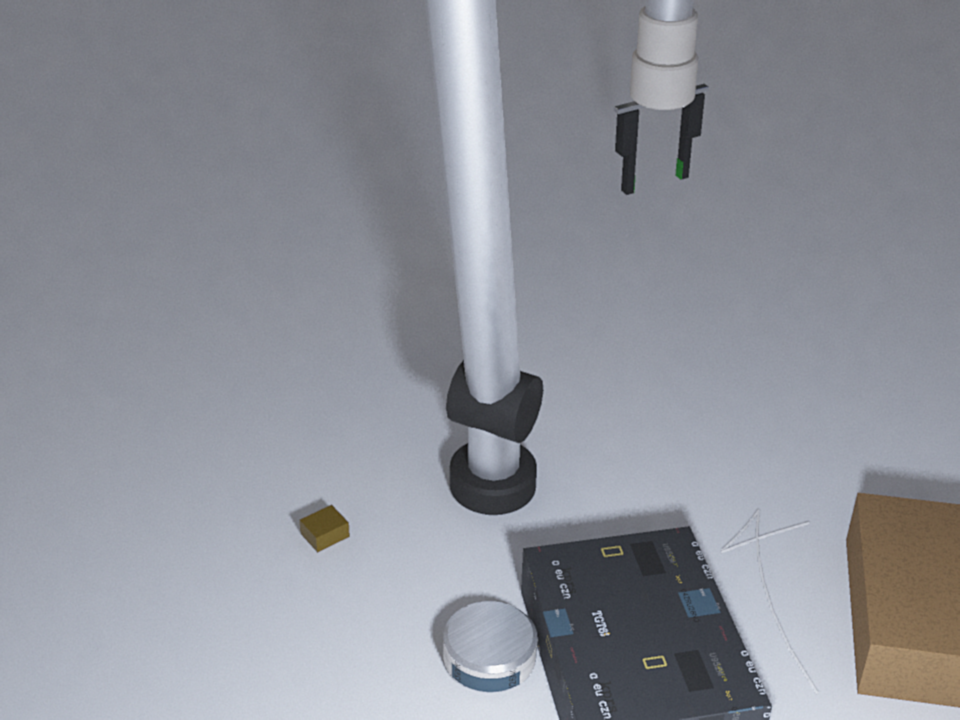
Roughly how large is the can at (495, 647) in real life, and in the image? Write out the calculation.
Actual size ≈ 8.3 cm
Opposite edges: (443, 647), (536, 647)
Apparent size = 536 - 443 = 93 px
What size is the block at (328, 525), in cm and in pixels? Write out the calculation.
Actual size ≈ 4.3 cm
Opposite edges: (304, 537), (344, 519)
Apparent size = √((344 - 304)² + (537 - 519)²) = 44 px
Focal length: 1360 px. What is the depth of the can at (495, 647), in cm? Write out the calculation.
Depth = focal length × actual size / apparent size = 1360 × 8.3 / 93 = 121.4 cm
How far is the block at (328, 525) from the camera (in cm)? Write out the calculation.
Depth = focal length × actual size / apparent size = 1360 × 4.3 / 44 = 132.9 cm
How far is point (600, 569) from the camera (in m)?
1.259
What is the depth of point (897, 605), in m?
1.222
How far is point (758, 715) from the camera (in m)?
1.141
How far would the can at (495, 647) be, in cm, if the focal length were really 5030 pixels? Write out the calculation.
Depth = focal length × actual size / apparent size = 5030 × 8.3 / 93 = 448.9 cm
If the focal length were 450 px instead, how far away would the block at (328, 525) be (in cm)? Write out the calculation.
Depth = focal length × actual size / apparent size = 450 × 4.3 / 44 = 44.0 cm
